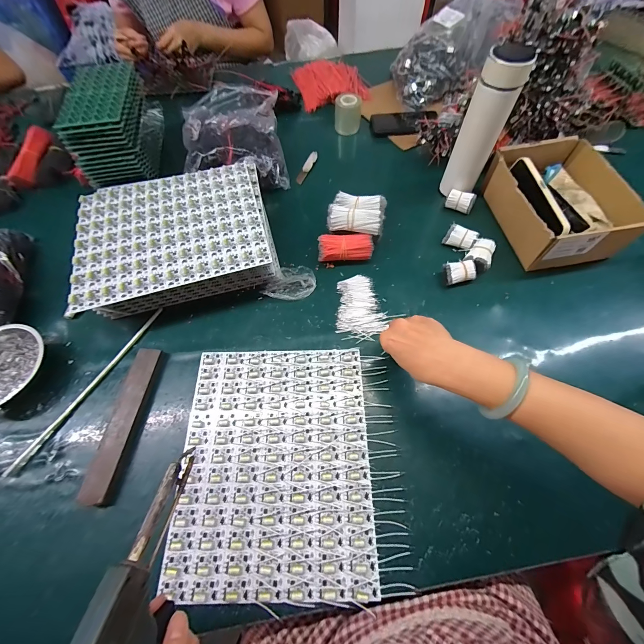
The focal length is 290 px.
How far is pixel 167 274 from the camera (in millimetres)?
436

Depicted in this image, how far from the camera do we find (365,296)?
1.617ft

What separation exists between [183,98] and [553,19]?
81.3cm

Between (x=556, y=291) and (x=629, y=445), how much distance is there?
342mm

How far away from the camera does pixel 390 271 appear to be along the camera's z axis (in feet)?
1.722

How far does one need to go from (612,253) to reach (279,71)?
1.292 meters

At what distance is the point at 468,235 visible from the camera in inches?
20.60

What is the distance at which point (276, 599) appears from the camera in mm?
317

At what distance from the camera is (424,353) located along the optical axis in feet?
1.053

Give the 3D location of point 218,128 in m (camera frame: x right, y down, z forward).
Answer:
(-0.208, -0.389, 0.584)

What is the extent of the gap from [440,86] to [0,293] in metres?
1.023

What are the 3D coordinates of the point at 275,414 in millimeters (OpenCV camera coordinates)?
(-65, 131, 411)

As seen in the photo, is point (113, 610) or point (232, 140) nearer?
point (113, 610)

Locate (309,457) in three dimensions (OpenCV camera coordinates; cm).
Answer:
(-1.6, 17.8, 38.0)

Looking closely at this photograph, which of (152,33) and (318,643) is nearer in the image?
(318,643)

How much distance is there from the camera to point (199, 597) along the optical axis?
321mm

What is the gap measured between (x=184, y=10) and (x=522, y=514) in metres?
1.329

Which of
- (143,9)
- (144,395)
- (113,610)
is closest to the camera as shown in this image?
(113,610)

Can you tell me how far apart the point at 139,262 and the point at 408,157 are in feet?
2.007

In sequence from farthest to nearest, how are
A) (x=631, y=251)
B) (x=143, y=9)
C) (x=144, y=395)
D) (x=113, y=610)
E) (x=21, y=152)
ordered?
(x=143, y=9) > (x=21, y=152) > (x=631, y=251) > (x=144, y=395) > (x=113, y=610)

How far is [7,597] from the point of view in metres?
0.336

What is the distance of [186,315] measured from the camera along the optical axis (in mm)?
493

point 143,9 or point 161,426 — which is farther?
point 143,9
